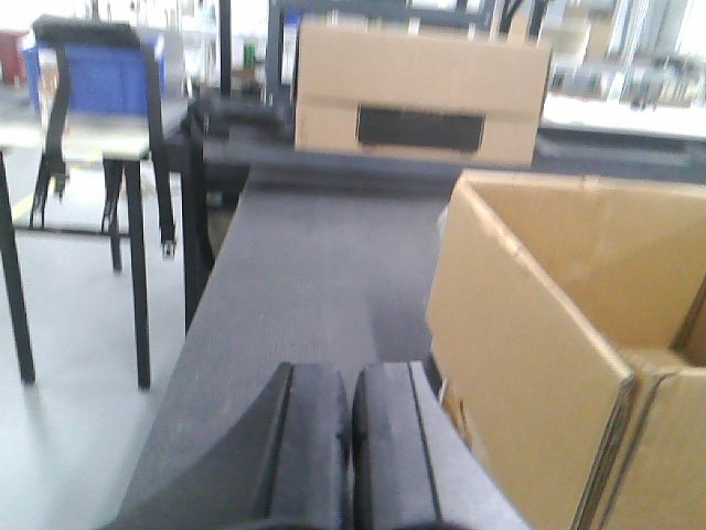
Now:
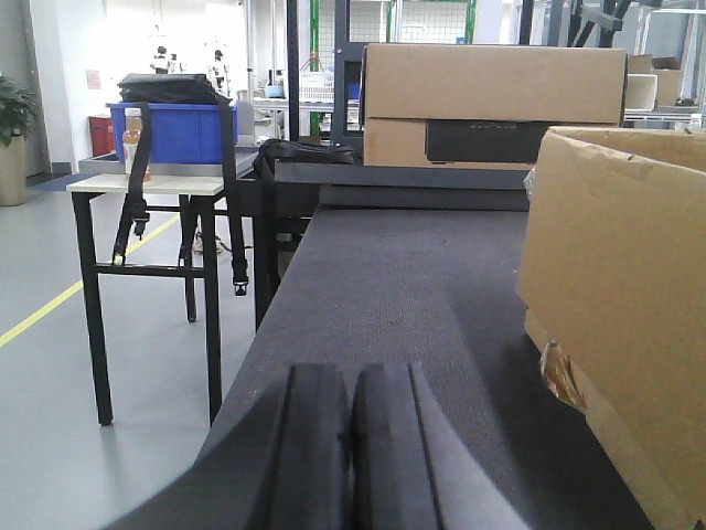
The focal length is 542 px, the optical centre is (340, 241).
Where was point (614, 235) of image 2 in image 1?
[503, 315]
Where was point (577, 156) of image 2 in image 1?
[478, 225]
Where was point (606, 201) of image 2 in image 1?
[498, 280]
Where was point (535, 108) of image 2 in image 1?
[462, 99]
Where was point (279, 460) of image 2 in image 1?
on the gripper
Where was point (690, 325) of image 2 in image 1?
[549, 424]
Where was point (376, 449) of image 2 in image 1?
on the gripper
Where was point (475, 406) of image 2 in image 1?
hidden
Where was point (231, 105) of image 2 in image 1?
[157, 56]
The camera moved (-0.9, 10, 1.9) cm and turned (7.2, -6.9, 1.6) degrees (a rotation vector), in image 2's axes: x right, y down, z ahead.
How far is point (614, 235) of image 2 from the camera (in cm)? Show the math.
Same point in image 1: (503, 315)
Lens distortion: small
Corrected for the turn = (503, 315) rotated by (-7.2, 6.9, -1.6) degrees = (586, 385)
Disparity in y = 385 - 235 = 150 px
Pixels from centre = 385 - 241 = 144 px
Depth = (focal length · move down - pixels from centre · move ahead) / disparity = (542 · 10 - 144 · 1.9) / 150 = (5420 - 273.6) / 150 = 5146.4 / 150 = 34.3 cm
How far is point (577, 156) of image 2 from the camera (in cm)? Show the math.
Same point in image 1: (478, 225)
Lens distortion: small
Corrected for the turn = (478, 225) rotated by (-7.2, 6.9, -1.6) degrees = (551, 289)
Disparity in y = 289 - 156 = 133 px
Pixels from centre = 289 - 241 = 48 px
Depth = (focal length · move down - pixels from centre · move ahead) / disparity = (542 · 10 - 48 · 1.9) / 133 = (5420 - 91.2) / 133 = 5328.8 / 133 = 40.1 cm
